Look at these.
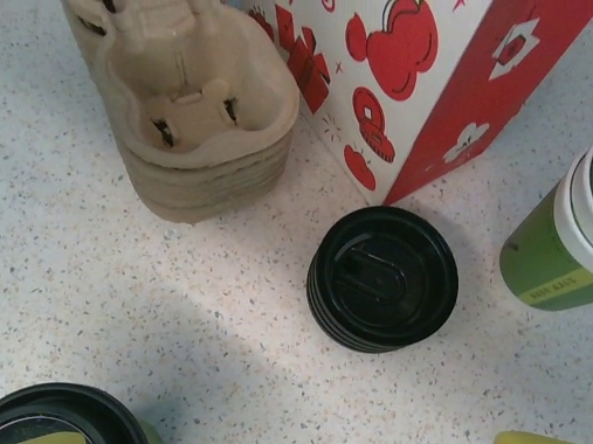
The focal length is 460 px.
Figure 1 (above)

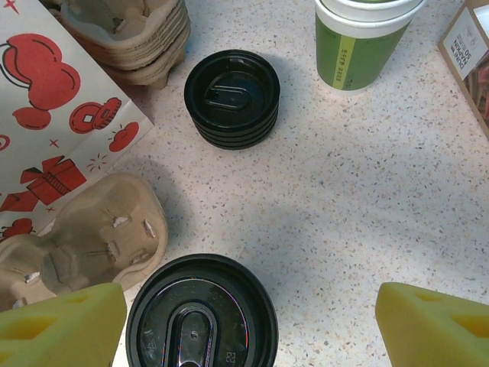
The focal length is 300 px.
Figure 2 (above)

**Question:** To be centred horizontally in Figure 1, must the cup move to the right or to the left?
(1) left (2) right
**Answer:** (1) left

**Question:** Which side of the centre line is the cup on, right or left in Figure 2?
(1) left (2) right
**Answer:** (2) right

